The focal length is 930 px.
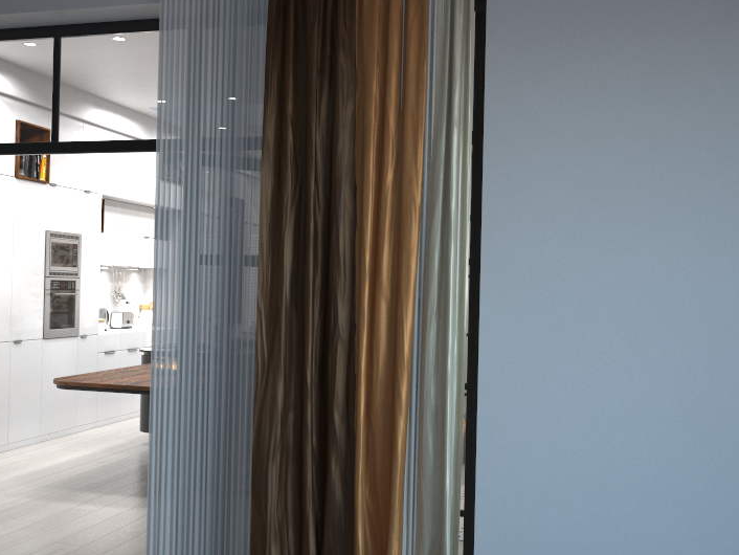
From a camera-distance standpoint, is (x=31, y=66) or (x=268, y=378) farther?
(x=31, y=66)

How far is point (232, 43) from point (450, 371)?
5.32 ft

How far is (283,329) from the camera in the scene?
363cm

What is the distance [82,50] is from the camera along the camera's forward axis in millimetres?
4306

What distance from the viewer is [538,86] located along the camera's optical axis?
3.58m

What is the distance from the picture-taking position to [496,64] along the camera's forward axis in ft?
11.9

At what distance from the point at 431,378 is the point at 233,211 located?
3.50 ft

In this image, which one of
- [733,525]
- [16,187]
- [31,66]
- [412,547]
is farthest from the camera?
[16,187]

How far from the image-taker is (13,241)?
7.96 m

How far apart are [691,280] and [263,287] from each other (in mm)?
1599

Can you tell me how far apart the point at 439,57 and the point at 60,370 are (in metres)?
6.26

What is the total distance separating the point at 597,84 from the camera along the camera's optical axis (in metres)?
3.53

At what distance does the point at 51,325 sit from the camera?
8424 mm

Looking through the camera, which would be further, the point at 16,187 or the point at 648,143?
the point at 16,187

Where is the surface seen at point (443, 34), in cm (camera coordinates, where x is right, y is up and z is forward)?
(28, 94, 362)

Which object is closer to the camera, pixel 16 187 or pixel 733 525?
pixel 733 525

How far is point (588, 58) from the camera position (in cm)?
354

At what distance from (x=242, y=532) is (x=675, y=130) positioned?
230 centimetres

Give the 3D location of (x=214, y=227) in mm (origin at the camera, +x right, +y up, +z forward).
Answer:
(-647, 207, 3833)

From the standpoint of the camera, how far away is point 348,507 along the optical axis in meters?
3.61

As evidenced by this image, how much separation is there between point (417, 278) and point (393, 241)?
0.56ft

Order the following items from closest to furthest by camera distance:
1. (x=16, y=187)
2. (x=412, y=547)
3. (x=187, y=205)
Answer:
(x=412, y=547) < (x=187, y=205) < (x=16, y=187)

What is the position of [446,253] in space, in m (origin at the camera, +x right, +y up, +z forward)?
(0.29, 0.09, 3.59)
